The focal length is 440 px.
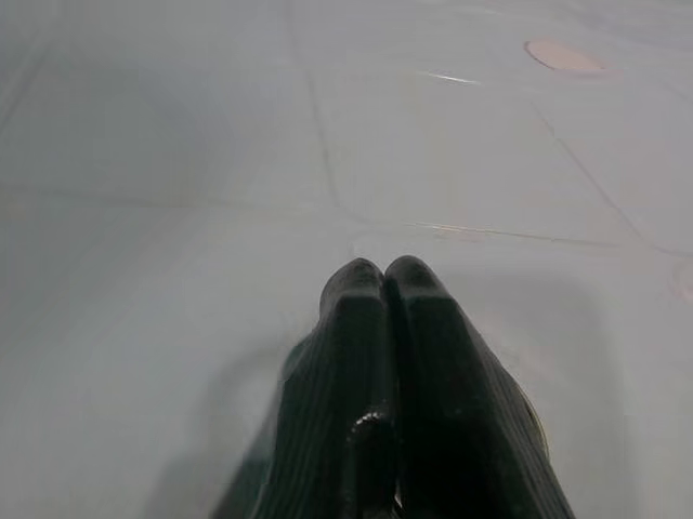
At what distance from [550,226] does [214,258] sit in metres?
0.11

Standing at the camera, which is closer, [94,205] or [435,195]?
[94,205]

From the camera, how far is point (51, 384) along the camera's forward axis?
0.09 meters

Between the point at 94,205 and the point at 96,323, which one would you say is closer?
the point at 96,323

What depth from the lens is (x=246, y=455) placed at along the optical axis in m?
0.08

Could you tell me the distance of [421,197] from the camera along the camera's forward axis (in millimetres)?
142

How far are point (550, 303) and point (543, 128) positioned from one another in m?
0.10

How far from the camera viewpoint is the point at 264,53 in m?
0.19

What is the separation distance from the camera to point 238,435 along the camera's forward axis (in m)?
0.08

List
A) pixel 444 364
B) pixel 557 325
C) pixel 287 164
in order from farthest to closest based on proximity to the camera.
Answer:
pixel 287 164 > pixel 557 325 > pixel 444 364

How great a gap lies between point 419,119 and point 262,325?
113 millimetres

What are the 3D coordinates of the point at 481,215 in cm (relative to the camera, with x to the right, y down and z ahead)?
(4.4, -1.2, 14.1)

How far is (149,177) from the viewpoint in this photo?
0.13 m

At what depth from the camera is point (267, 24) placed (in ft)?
0.69

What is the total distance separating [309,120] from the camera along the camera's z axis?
16.1 centimetres

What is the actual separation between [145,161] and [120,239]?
32 millimetres

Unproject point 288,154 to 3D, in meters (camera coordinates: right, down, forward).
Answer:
(-0.018, -0.033, 0.146)

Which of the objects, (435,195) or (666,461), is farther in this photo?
(435,195)

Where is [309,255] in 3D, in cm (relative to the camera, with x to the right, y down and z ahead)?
(-0.9, 0.1, 11.8)

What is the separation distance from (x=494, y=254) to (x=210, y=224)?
0.08 meters

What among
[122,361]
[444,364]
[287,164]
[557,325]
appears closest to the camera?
[444,364]

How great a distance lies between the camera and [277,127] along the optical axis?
155mm

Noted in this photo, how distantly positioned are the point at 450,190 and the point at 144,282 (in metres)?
0.10
